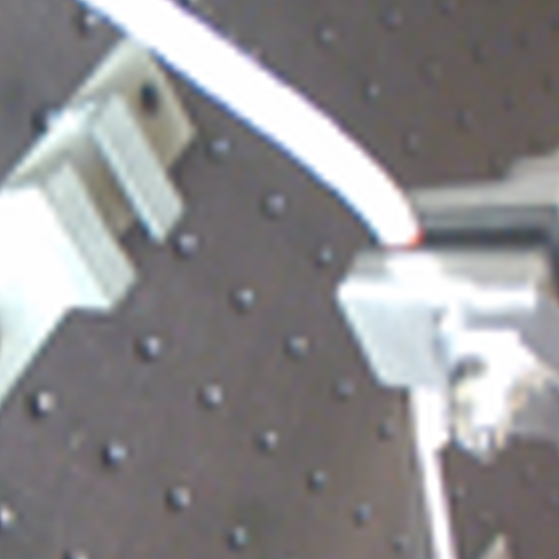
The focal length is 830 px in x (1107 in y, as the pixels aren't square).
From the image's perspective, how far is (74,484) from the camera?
216 mm

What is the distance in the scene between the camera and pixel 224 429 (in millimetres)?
249

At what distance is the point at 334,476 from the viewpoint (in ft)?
0.920

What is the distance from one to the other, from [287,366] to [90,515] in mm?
76

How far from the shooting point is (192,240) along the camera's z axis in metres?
0.241

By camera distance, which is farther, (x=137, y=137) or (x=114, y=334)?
(x=114, y=334)

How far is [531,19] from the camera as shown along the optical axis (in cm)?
36.3

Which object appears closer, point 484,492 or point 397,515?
point 397,515

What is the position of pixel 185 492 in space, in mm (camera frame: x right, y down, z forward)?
(-28, 47, 240)

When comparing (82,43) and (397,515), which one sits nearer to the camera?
(82,43)

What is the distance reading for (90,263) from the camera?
0.187 metres

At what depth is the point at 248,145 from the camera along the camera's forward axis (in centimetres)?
25.4

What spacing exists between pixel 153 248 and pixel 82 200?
1.89 inches

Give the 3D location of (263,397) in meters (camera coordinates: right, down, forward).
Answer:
(-0.005, 0.028, 0.259)

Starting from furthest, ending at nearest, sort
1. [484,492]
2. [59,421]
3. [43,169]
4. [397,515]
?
[484,492]
[397,515]
[59,421]
[43,169]

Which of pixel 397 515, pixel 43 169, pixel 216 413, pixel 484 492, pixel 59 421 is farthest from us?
pixel 484 492

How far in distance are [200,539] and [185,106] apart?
0.318 feet

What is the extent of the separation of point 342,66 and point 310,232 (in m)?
0.046

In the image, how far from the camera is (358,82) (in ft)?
0.938

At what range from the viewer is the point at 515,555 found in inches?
14.10

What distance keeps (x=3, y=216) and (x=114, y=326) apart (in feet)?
0.133

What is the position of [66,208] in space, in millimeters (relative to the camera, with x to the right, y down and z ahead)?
(-48, -12, 183)
